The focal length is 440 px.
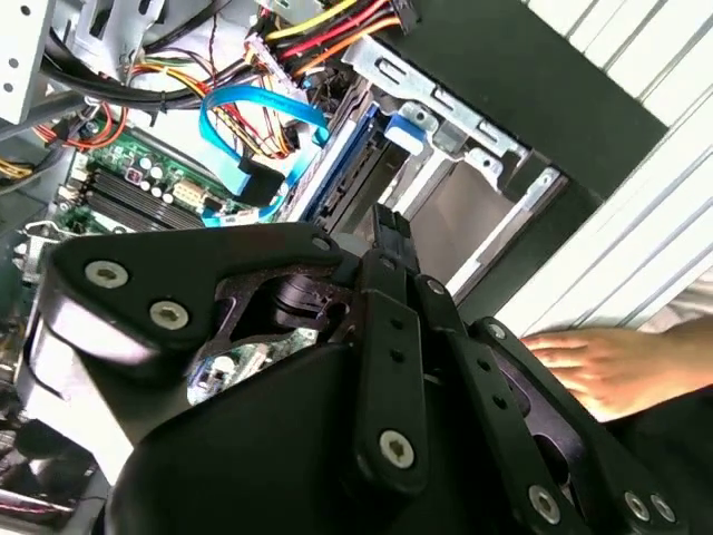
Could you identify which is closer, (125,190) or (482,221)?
(482,221)

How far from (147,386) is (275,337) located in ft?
0.143

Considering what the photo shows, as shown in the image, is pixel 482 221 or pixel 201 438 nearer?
pixel 201 438

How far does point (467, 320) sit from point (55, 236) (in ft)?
1.046

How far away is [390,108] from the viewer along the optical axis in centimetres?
18.3

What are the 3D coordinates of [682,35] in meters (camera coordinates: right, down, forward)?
(0.232, -0.163, 0.310)

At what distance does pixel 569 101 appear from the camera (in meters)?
0.164

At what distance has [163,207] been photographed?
1.123 feet

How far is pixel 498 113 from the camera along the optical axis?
6.54 inches

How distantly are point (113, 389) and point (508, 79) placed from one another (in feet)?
0.518

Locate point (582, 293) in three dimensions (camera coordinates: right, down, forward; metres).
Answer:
(0.215, 0.027, 0.416)

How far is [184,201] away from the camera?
34.3 cm

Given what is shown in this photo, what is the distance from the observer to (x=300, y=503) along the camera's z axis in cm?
5.9

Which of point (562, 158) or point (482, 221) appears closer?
point (562, 158)

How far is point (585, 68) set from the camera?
159 mm

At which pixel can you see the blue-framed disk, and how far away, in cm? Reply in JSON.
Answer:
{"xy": [404, 125], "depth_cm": 18.1}

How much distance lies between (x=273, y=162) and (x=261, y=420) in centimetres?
29.3

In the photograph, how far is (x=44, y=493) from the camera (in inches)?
12.49
